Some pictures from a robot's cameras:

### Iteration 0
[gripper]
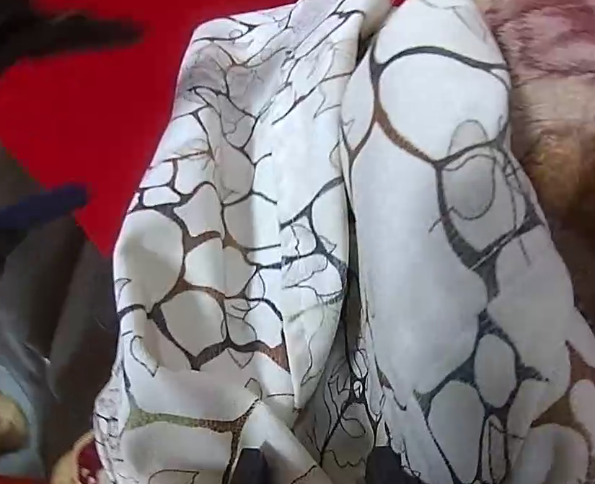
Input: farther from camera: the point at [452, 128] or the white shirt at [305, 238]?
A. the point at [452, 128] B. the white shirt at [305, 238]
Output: B
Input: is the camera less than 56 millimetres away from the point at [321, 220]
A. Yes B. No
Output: B

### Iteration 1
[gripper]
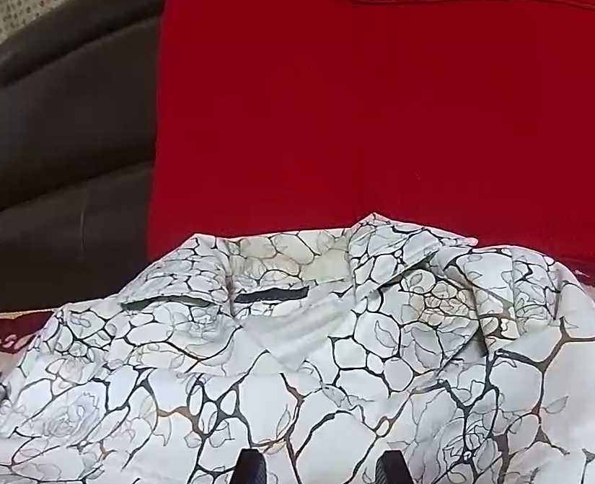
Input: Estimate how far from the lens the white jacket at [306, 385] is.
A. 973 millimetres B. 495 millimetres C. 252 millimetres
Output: C
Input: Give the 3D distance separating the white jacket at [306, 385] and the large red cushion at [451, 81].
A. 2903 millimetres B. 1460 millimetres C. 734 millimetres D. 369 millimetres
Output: D
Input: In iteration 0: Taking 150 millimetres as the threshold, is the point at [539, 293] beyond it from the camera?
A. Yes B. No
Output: B
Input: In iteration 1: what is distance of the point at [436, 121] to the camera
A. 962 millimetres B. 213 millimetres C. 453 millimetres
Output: C
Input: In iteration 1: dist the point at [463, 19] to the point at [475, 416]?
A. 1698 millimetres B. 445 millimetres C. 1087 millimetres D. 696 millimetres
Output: B
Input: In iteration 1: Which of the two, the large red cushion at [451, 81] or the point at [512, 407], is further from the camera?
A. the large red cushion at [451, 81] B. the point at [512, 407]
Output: A
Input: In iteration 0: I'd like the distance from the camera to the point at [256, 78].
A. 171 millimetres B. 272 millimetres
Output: A
